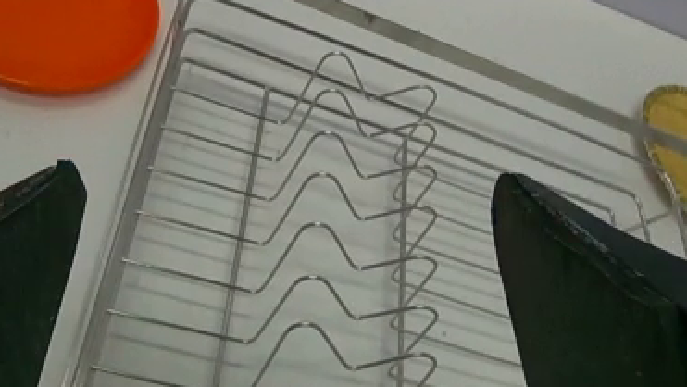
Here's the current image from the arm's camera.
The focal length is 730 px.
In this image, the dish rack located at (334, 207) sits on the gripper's right.
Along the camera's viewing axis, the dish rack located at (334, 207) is 50.1 centimetres out.
